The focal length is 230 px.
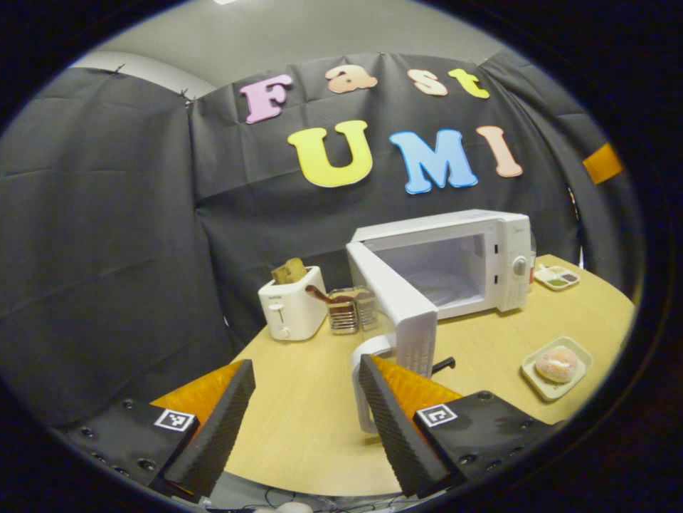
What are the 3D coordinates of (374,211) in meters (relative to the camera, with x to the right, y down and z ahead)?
(0.137, -0.202, 0.898)

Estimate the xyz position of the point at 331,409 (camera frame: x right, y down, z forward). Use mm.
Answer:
(-4, 301, 314)

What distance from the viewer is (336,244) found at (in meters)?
0.906

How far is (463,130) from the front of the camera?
2.721 feet

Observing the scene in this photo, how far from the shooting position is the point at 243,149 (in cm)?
86.3

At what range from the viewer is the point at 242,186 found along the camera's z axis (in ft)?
2.835

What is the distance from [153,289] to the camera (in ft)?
1.931

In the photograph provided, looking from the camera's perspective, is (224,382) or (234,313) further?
(234,313)

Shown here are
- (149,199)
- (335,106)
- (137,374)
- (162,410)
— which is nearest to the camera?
(162,410)

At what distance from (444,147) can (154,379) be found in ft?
5.227

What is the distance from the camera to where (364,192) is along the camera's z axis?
0.890 meters

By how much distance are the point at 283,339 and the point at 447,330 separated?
43.4 cm

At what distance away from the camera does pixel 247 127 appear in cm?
86.1

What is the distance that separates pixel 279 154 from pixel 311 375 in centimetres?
93.2

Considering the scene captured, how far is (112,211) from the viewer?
0.457m

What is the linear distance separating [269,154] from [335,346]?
0.886 m

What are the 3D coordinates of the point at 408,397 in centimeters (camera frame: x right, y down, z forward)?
(3.7, 7.9, 9.0)

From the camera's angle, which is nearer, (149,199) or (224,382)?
(224,382)

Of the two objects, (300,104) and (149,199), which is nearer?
(149,199)

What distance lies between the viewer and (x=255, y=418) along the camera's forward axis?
0.942 ft

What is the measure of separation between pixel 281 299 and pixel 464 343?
0.455 m

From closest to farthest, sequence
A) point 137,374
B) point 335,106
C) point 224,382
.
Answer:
point 224,382 < point 137,374 < point 335,106

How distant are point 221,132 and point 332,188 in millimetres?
659
